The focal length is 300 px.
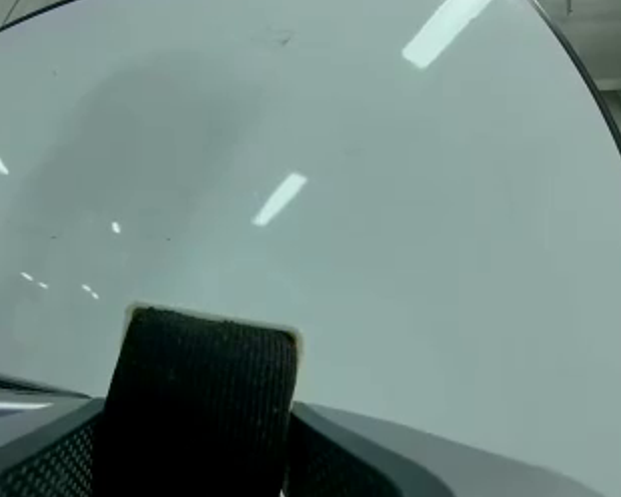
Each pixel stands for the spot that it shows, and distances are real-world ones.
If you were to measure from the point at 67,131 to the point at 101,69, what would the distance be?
98mm

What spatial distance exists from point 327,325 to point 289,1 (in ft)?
1.217

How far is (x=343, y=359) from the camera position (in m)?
0.203

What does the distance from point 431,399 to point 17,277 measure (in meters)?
0.363

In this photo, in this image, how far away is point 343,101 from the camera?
27.2 centimetres

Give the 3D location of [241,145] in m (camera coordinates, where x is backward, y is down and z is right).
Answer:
(-0.249, -0.089, -0.055)

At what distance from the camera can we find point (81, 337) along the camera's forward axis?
0.607 feet

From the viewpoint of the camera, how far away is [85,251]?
208 millimetres

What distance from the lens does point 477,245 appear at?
0.783 ft

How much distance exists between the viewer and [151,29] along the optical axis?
0.989ft

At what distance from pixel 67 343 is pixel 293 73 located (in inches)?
12.73

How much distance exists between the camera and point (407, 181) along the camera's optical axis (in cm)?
25.0

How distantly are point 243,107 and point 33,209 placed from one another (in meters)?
0.235

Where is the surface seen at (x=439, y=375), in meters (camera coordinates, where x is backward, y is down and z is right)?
(-0.206, 0.085, 0.093)

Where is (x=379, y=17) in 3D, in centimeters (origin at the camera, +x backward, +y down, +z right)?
(-32.0, -26.2, 9.6)

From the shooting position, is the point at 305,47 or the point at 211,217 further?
the point at 305,47

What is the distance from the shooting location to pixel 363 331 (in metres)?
0.210

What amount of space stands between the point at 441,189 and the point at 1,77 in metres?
0.615

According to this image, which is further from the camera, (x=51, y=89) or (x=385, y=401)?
(x=51, y=89)

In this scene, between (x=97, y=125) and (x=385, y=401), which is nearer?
(x=385, y=401)

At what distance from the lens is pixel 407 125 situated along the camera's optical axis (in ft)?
0.881
